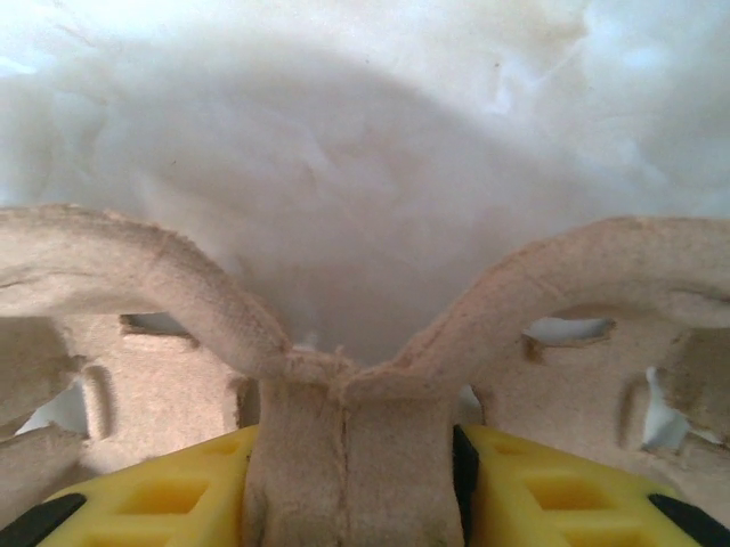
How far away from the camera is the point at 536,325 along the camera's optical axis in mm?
101

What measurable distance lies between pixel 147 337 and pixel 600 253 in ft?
0.309

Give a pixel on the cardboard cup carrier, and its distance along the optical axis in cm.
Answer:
[137, 274], 6.9 cm

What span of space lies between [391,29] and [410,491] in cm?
8.6

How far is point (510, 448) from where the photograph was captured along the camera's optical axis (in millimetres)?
79

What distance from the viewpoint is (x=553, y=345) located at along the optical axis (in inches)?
3.84

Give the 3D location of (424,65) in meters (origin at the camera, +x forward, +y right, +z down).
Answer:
(0.092, 0.012, -0.044)

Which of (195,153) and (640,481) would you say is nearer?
(640,481)

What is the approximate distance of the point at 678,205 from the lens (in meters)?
0.097

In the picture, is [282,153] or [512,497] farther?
[282,153]

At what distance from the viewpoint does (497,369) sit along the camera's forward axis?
9.8 centimetres

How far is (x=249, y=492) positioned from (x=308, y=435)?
12 millimetres

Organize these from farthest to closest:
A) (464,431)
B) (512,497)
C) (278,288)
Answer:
(278,288), (464,431), (512,497)

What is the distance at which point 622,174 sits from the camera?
0.095 metres

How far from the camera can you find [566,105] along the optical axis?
9.3 cm

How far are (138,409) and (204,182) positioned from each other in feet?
0.189

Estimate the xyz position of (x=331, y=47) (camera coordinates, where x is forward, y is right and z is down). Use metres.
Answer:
(0.092, -0.007, -0.048)

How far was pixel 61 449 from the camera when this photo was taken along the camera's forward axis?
4.30 inches
